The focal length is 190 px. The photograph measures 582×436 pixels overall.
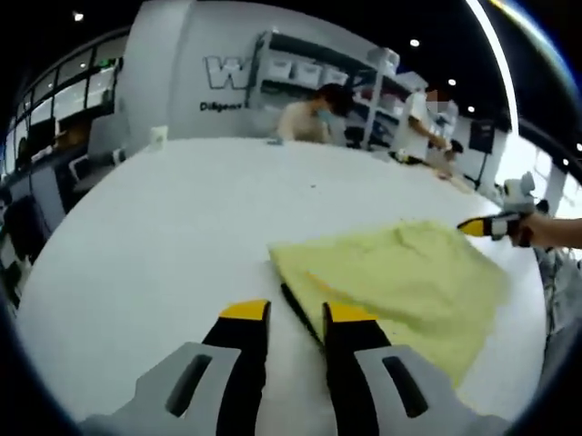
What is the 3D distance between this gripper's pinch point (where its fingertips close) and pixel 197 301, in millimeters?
80

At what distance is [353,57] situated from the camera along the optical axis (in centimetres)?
170.2

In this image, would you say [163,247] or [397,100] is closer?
[163,247]

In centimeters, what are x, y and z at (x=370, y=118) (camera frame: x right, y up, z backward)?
(97.8, 130.3, -215.9)

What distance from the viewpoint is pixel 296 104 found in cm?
108.0

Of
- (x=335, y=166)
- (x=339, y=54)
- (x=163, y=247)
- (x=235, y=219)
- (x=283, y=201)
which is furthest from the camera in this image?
(x=339, y=54)

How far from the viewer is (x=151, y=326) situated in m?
0.099

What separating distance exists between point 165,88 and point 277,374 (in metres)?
2.448

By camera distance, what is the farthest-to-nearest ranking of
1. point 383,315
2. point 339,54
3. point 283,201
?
point 339,54 → point 283,201 → point 383,315

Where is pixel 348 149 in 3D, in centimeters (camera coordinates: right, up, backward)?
(29.0, 37.6, -98.7)

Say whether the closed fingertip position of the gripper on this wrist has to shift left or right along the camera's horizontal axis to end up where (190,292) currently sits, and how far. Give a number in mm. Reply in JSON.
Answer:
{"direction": "left", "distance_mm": 87}

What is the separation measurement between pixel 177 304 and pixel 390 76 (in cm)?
310.9

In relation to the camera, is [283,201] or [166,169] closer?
[283,201]

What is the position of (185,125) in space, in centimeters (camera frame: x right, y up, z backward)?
(-136.3, 113.7, -190.4)

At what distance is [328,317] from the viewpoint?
0.092 m

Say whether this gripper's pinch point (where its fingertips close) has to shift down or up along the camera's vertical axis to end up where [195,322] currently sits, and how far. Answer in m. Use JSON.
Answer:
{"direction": "down", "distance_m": 0.029}

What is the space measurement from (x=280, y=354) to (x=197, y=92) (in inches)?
102.89

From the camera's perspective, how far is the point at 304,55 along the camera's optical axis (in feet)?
6.270

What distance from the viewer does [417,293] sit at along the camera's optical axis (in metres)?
0.154

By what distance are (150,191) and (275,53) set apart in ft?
8.495

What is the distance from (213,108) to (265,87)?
0.716 meters

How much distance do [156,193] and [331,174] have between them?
406mm

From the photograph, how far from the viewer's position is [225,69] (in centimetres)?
176.5

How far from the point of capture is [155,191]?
0.895 feet

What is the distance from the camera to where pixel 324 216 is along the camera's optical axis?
288 millimetres

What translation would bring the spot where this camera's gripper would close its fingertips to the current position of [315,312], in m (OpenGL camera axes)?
(0.017, -0.018, -0.005)

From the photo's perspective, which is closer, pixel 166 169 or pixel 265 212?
pixel 265 212
